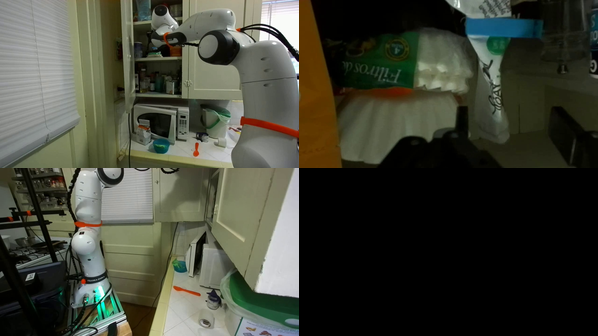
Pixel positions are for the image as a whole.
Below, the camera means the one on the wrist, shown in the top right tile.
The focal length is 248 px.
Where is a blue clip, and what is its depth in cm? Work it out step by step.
Pixel: (503, 27)
Opposite edges: (465, 26), (542, 29)
Span in the image = sqrt((542 - 465)^2 + (29 - 26)^2) = 77 px
Physical span ≈ 6.3 cm
Depth = focal length * physical span / span in the image = 248 * 6.3 / 77 = 20.3 cm
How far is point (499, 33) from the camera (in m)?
0.20
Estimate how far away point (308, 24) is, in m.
0.16
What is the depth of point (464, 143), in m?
0.12
